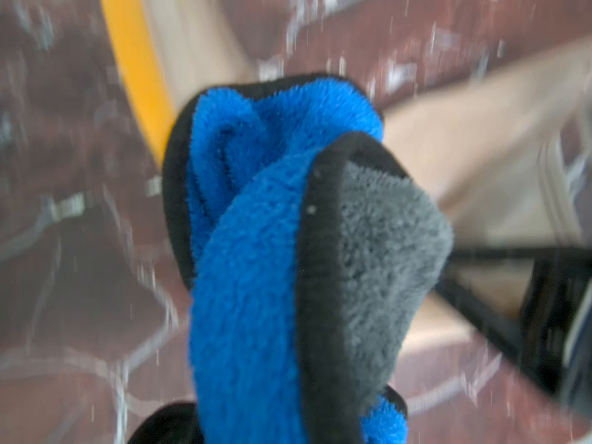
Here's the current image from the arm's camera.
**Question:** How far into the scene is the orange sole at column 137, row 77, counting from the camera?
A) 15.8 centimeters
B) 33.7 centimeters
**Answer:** A

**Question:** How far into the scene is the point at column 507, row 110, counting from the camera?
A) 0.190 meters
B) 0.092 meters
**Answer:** A

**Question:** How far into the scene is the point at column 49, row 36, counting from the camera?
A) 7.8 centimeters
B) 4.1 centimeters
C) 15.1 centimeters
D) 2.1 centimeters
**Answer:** C

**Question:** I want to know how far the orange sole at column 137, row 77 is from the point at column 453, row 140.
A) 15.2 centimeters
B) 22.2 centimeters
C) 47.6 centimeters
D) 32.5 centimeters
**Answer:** B

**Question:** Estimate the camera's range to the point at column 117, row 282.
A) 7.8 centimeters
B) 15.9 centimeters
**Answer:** B

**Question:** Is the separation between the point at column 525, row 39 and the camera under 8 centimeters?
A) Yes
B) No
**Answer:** B

